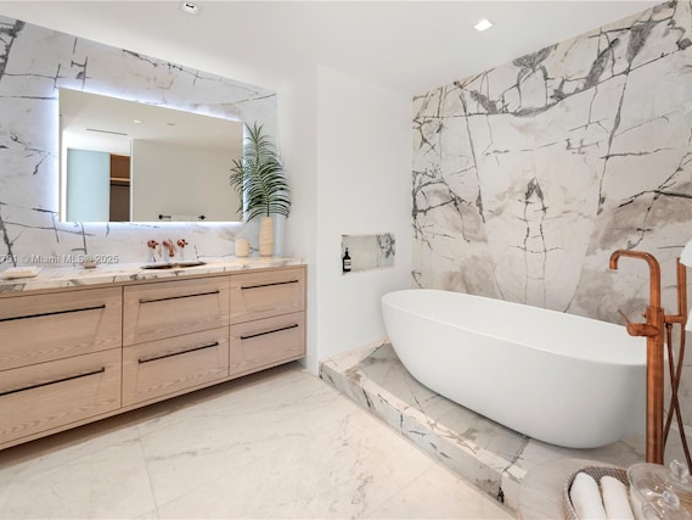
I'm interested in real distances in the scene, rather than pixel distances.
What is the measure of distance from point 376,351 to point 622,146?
225 cm

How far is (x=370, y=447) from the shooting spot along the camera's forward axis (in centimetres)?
195

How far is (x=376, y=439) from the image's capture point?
6.67 ft

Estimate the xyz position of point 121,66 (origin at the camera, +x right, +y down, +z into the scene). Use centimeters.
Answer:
(-159, -137, 252)

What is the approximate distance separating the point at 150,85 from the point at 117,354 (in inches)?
76.4

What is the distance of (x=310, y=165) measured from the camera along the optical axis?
2.80 metres

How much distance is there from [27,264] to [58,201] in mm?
439

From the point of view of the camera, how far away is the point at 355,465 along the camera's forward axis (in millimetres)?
1812

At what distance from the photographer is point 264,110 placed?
3179 mm

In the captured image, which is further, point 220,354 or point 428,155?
point 428,155

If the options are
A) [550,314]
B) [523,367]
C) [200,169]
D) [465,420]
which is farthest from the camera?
[200,169]

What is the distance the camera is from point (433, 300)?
9.71 feet

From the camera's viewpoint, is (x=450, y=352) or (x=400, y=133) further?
(x=400, y=133)

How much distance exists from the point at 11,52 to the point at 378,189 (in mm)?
2605

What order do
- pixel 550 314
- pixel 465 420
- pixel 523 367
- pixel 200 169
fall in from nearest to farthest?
pixel 523 367
pixel 465 420
pixel 550 314
pixel 200 169

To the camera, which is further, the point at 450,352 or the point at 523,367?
the point at 450,352

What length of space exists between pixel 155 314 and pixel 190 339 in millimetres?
282

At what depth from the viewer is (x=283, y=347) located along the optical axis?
2795mm

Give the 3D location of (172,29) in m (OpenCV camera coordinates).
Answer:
(-1.10, -1.46, 2.25)

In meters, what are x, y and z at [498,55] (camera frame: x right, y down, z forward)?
(1.11, -1.49, 2.54)

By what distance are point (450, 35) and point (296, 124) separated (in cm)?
134

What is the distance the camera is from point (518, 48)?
245 centimetres

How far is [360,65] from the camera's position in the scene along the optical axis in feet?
8.88
